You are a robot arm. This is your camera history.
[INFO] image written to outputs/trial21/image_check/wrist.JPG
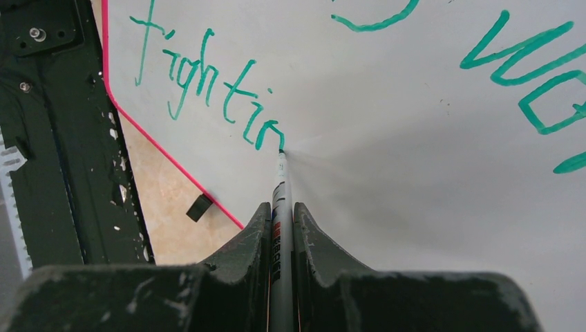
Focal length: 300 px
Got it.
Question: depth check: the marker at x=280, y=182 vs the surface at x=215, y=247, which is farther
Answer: The surface at x=215, y=247.

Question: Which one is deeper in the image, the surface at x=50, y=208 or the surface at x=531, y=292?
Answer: The surface at x=50, y=208.

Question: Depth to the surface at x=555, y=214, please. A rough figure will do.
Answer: 126 mm.

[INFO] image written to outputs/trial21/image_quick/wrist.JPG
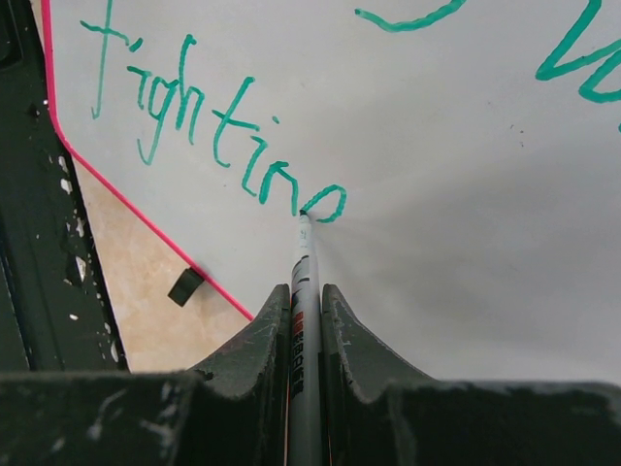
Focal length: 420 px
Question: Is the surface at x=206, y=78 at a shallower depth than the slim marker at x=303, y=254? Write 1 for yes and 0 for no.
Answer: 0

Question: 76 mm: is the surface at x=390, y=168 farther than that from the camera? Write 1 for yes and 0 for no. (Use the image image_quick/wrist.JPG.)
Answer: 1

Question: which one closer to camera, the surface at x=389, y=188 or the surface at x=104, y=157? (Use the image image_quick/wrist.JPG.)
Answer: The surface at x=389, y=188.

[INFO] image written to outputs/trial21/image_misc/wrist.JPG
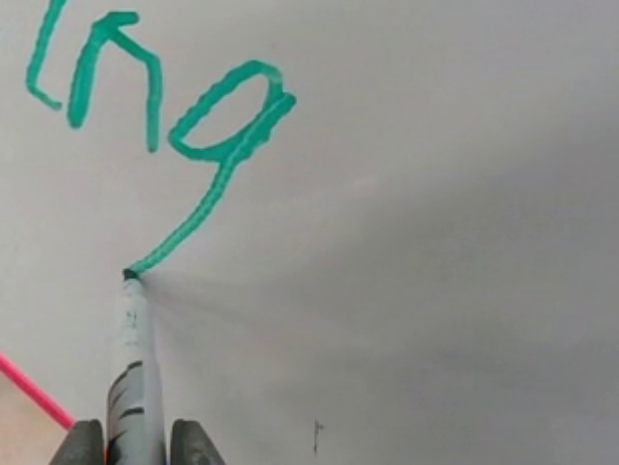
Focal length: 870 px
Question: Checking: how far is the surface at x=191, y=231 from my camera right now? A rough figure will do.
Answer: 176 mm.

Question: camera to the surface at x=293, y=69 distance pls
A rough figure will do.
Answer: 148 mm.

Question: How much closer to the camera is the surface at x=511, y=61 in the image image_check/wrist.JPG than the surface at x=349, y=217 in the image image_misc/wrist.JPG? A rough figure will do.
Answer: 49 mm.

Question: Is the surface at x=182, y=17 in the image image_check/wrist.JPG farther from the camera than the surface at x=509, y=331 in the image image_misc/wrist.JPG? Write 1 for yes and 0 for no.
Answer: 1

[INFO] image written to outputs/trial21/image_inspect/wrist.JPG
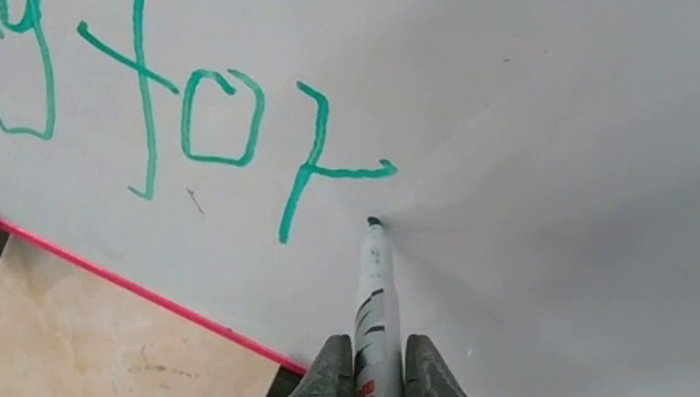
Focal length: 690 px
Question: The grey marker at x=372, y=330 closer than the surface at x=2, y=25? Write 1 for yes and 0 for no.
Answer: 1

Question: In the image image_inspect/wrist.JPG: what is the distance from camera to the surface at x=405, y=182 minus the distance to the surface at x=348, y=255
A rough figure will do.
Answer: -28 mm.

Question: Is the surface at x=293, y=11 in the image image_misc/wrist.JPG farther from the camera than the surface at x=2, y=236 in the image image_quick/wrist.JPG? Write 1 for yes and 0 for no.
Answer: 0

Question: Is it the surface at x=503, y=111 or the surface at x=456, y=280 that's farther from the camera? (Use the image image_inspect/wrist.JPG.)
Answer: The surface at x=456, y=280.

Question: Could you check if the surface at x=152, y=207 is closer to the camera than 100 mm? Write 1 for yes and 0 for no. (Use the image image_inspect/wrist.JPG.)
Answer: 0

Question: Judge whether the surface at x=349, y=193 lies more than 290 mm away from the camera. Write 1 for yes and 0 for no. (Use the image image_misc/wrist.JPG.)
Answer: 0

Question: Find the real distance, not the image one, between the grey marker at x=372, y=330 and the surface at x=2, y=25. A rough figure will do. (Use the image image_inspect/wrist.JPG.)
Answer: 148 mm.

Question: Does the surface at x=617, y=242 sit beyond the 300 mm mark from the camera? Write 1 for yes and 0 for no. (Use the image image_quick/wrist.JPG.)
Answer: 0

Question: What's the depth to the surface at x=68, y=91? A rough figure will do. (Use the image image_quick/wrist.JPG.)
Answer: 250 mm.

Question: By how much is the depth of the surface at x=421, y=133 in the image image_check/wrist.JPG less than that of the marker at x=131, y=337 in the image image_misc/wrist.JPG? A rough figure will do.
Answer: 25 mm.

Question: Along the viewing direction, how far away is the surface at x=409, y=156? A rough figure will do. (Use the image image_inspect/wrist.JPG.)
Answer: 172 mm.

